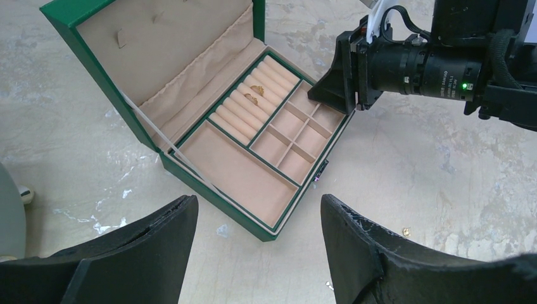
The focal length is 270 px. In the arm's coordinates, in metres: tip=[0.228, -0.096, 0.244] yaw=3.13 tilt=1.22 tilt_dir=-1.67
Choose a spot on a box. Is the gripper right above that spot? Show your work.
Box: at (206, 91)
Going straight down, the gripper lands at: (224, 237)
Gap right in the picture ≈ -0.040 m
Gap up in the picture ≈ 0.179 m
Picture right, in the arm's axes = (cos(yaw), sin(yaw)) = (cos(3.13), sin(3.13)) = (-1.000, 0.012)
Picture up, in the arm's axes = (-sin(yaw), cos(yaw)) = (-0.012, -1.000)
Move = gap right × picture right + gap up × picture up = -0.040 × (-1.000, 0.012) + 0.179 × (-0.012, -1.000) = (0.038, -0.179) m
Goal = tip + move = (0.228, -0.096) + (0.038, -0.179) = (0.266, -0.275) m
Distance to move = √(0.038² + (-0.179)²) = 0.183 m
Lined up (within 0.02 m)? 0.183 ≥ 0.02, so no
